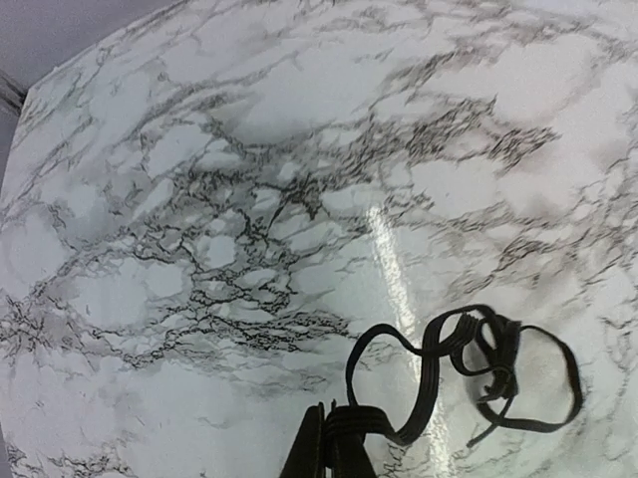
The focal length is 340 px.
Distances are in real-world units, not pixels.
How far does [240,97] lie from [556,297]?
0.265m

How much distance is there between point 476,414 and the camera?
0.528 feet

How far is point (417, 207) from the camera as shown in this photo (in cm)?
19.9

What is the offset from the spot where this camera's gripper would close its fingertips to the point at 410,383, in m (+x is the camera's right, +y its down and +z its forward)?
(0.046, 0.023, 0.079)

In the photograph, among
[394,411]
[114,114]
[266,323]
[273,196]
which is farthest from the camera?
[114,114]

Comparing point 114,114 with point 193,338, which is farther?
point 114,114

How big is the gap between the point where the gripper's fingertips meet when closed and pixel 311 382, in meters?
0.089

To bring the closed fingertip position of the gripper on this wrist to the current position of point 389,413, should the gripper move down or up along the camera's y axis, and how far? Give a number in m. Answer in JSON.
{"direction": "down", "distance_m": 0.040}

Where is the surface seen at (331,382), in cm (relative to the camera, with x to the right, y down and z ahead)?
(0.3, 7.6, 17.7)

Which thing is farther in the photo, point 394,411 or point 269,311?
point 269,311

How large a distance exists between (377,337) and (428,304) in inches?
1.35

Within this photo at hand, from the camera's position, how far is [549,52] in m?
0.223

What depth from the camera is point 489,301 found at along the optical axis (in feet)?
0.583

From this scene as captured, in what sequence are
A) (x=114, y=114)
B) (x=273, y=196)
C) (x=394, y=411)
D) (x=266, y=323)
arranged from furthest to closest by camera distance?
(x=114, y=114) → (x=273, y=196) → (x=266, y=323) → (x=394, y=411)

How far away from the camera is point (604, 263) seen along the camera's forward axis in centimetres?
17.1

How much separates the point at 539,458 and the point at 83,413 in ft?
1.034

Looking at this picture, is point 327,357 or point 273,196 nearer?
point 327,357

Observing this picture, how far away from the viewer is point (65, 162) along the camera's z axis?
10.11 inches

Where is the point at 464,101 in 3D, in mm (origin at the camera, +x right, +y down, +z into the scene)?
(101, -106, 217)

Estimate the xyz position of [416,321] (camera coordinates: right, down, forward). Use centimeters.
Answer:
(5.1, 4.2, 18.1)

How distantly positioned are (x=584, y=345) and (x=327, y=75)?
0.262 meters

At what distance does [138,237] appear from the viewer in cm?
21.9

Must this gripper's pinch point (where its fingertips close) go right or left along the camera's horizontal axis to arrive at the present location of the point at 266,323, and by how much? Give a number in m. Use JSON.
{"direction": "left", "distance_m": 0.035}

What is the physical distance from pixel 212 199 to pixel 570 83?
306 millimetres

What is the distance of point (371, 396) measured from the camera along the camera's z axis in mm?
172

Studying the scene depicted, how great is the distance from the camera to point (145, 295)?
0.206 m

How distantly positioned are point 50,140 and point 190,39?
0.191 metres
